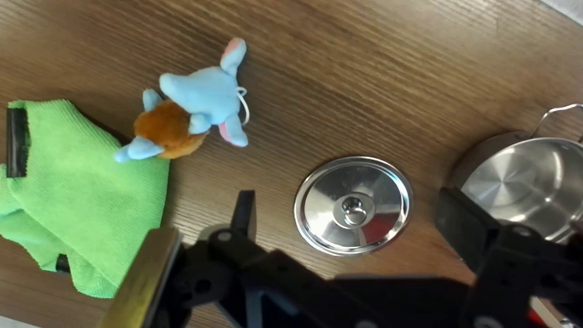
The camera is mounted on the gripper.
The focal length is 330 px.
(1) If you were aiming the camera, would you swing it left or right to put the pot located at 517,173 dead centre?
Solution: right
(2) Suppose I mirror this picture across its horizontal axis. Would the green cloth located at 82,208 then appear on the left or right?
Solution: left
(3) If this photo were rotated 90 degrees counterclockwise, would the green cloth located at 82,208 end up nearer the top or bottom?
Solution: bottom
(4) For the part of the pot located at 517,173 to be kept by the crop, which half of the frame should be trimmed off, left or right?
Solution: left
